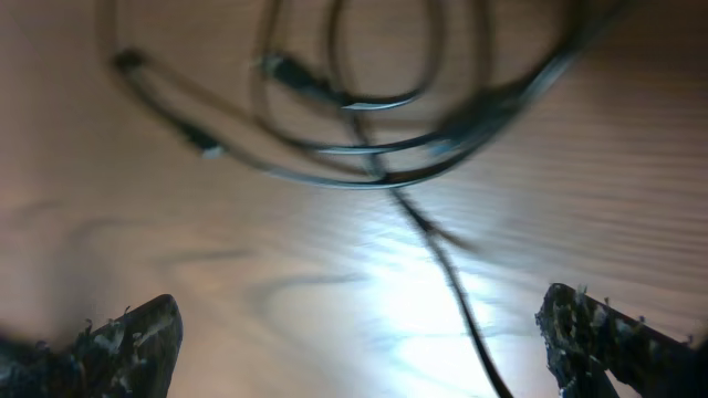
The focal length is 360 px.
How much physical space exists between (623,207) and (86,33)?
0.360 metres

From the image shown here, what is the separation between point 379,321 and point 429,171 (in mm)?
100

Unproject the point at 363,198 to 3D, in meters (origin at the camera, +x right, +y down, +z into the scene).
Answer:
(0.007, 0.001, 0.208)

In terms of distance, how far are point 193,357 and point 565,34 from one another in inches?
13.62

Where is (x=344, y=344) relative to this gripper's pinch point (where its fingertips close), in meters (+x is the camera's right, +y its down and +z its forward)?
(-0.004, 0.063, 0.144)

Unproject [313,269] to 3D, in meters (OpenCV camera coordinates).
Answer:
(-0.024, 0.047, 0.234)

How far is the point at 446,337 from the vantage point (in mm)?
209

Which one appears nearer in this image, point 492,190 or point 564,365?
point 564,365

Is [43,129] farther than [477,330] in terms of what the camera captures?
Yes

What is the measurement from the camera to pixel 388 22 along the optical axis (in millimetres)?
180

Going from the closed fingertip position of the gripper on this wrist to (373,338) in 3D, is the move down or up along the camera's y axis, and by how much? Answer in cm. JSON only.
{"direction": "down", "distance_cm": 5.6}

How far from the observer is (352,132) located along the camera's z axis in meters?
0.201

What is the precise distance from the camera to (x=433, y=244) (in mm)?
198

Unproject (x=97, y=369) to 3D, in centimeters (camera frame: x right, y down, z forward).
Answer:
(-4.7, 3.2, 6.5)

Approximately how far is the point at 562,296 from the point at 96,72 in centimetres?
32.9

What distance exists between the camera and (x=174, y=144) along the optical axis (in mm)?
257

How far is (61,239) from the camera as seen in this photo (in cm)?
34.5

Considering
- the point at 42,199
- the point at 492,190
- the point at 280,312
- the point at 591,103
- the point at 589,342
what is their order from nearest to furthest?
the point at 589,342 → the point at 591,103 → the point at 492,190 → the point at 280,312 → the point at 42,199

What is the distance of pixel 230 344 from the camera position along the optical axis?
28.4 centimetres

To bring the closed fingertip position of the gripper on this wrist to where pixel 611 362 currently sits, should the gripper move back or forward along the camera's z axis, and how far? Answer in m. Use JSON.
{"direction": "back", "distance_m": 0.025}

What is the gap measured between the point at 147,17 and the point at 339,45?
144 mm

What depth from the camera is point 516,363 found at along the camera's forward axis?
7.70 inches

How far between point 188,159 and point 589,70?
0.794 feet

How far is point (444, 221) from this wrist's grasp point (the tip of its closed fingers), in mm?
112

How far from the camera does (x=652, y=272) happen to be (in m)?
0.160

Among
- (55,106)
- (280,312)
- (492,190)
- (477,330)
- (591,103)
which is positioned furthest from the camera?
(55,106)

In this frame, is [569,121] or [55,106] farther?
[55,106]
